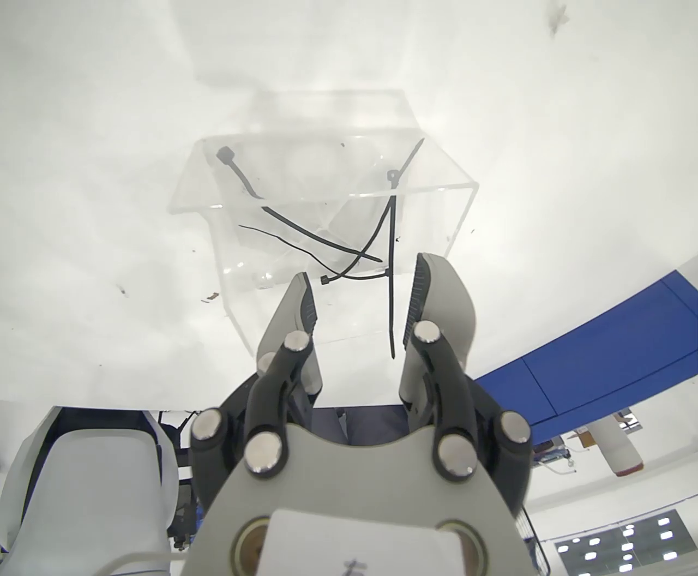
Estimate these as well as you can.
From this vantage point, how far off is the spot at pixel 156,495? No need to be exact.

0.36 m.

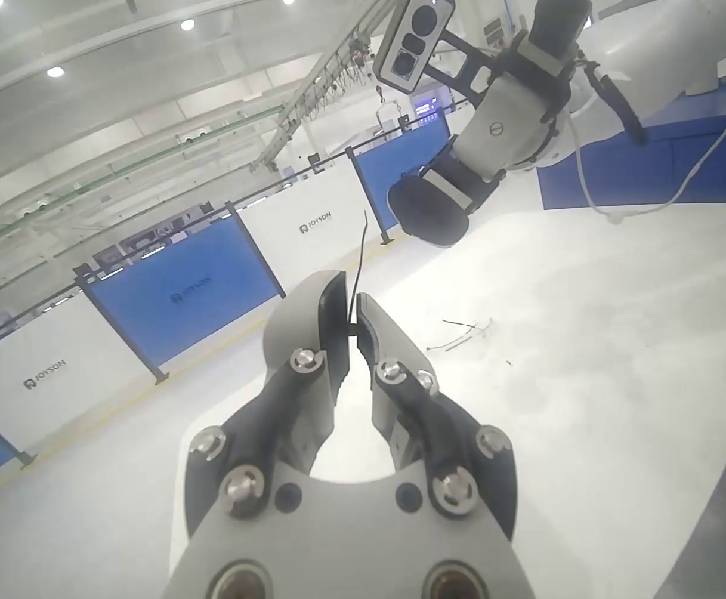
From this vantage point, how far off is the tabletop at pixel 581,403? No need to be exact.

0.29 m.

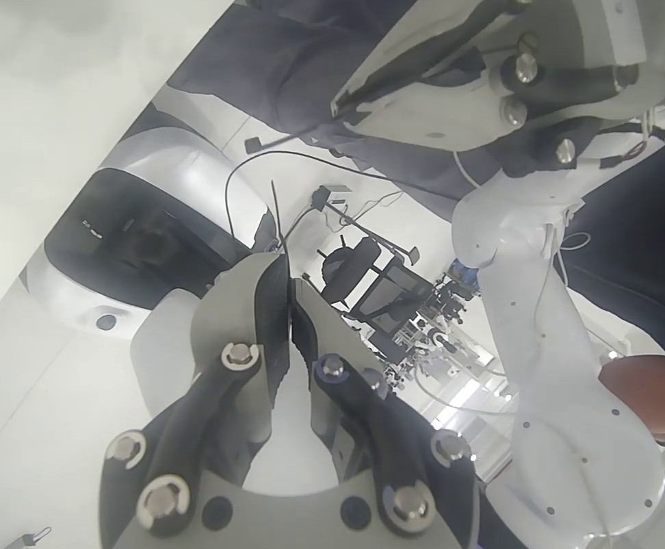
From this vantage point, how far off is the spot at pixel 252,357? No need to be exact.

0.08 m.

